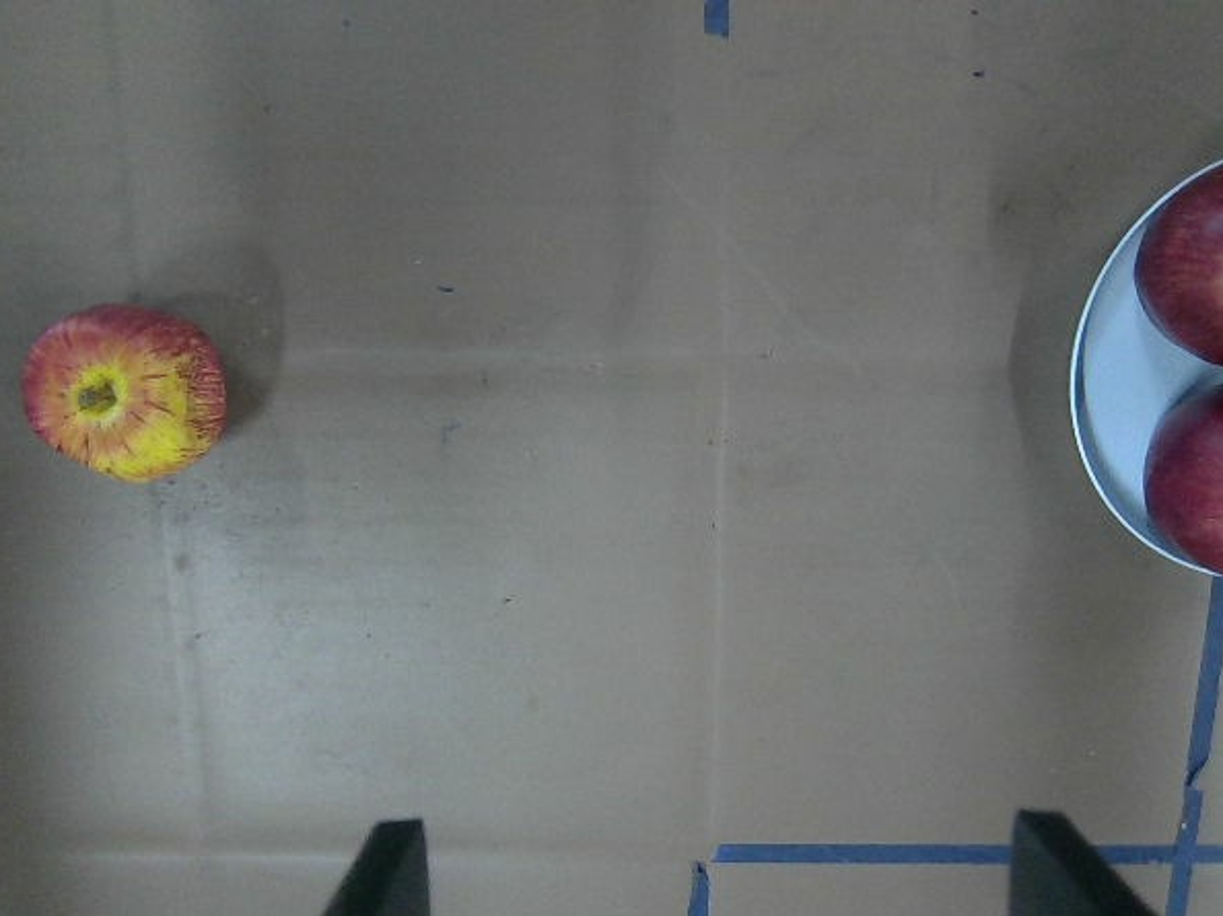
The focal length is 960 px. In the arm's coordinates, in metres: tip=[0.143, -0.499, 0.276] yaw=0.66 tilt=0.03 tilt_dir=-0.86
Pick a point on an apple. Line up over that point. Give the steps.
Apple: pixel (124, 385)
Where the gripper would land: (672, 542)
Error right in the picture ≈ -0.209 m
Error up in the picture ≈ 0.078 m
Picture right, in the arm's axes = (cos(yaw), sin(yaw)) = (cos(0.66), sin(0.66)) = (0.790, 0.613)
Picture up, in the arm's axes = (-sin(yaw), cos(yaw)) = (-0.613, 0.790)
Move = error right × picture right + error up × picture up = -0.209 × (0.790, 0.613) + 0.078 × (-0.613, 0.790) = (-0.213, -0.066) m
Target = tip + move = (0.143, -0.499) + (-0.213, -0.066) = (-0.070, -0.565) m
Length of the move = √((-0.213)² + (-0.066)²) = 0.223 m
Already lined up (within 0.02 m)? 0.223 ≥ 0.02, so no
